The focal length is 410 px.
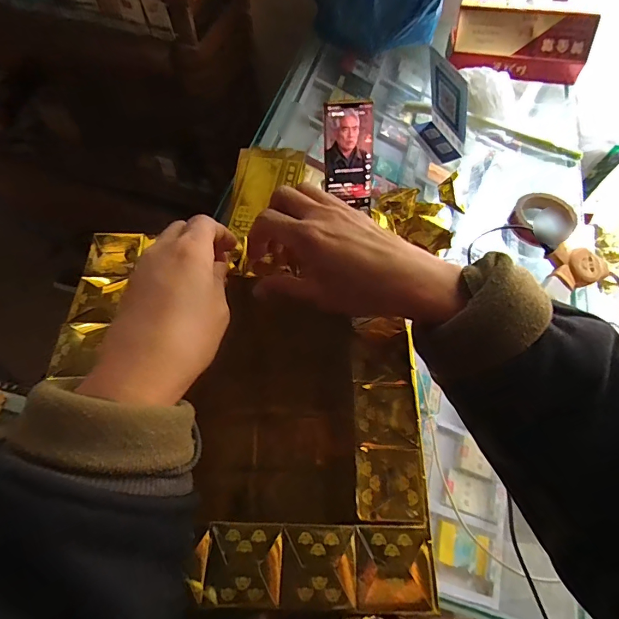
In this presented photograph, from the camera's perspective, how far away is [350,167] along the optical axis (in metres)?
0.636

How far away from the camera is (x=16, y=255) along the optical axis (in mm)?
1573

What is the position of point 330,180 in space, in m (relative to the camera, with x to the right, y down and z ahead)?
(0.033, -0.201, 0.644)

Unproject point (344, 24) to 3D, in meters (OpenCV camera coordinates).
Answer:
(0.073, -0.597, 0.865)

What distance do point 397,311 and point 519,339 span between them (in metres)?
0.074

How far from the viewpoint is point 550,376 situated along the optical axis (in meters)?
0.246

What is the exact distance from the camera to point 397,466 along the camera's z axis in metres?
0.263

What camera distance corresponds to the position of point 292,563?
0.777ft

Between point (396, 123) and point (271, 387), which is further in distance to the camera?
point (396, 123)

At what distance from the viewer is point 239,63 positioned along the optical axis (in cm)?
110.7

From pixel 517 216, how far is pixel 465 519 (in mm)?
495

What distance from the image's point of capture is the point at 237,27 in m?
1.058

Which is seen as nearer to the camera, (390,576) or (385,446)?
(390,576)

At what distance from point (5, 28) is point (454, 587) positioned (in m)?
1.738

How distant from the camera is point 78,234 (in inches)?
61.25

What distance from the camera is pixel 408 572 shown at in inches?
9.23

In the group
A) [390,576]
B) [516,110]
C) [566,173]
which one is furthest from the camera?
[516,110]

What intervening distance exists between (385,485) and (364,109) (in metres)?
0.523

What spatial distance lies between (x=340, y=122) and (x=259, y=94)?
2.305ft

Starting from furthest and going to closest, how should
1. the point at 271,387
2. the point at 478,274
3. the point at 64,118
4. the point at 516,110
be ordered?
the point at 64,118 → the point at 516,110 → the point at 271,387 → the point at 478,274

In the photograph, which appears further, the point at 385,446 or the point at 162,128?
the point at 162,128

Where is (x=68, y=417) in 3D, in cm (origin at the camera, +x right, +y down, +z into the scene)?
(-10.4, 4.6, 17.8)

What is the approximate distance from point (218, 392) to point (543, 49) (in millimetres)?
928
